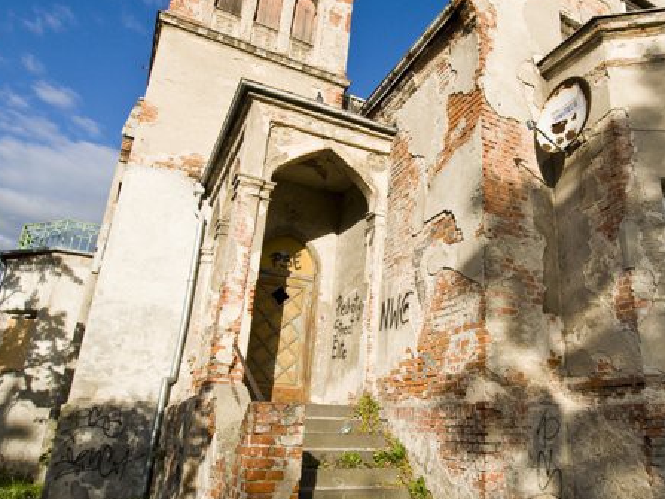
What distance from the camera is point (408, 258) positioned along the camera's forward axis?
7481 millimetres

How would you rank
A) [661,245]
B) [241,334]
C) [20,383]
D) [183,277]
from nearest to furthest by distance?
[661,245] < [241,334] < [183,277] < [20,383]

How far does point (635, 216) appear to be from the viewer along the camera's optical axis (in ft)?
16.4

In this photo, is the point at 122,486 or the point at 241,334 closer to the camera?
the point at 241,334

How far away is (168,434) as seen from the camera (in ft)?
28.4

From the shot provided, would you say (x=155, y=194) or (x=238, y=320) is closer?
(x=238, y=320)

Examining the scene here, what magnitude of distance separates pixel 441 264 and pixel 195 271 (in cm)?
516

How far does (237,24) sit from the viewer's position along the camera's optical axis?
41.5 ft

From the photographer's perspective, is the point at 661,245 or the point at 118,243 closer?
the point at 661,245

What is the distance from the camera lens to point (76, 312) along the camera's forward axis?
46.0 feet

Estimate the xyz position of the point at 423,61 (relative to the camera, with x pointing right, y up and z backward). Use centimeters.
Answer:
(153, 312, -819)

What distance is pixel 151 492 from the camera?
9130 millimetres

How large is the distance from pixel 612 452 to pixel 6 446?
1307 centimetres

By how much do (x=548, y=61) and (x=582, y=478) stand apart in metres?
5.45

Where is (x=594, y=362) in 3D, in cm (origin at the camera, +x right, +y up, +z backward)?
(290, -126, -518)

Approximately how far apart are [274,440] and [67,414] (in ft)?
20.0

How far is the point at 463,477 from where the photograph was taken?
17.6 feet

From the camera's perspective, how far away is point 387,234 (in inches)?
328

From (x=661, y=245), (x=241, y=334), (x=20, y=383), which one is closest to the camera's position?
(x=661, y=245)

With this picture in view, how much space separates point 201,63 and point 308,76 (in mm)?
2505

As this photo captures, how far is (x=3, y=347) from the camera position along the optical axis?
13.8 metres

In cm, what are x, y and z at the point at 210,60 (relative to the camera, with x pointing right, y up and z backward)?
(-257, 419, -1182)

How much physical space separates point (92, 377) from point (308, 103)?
5847 millimetres
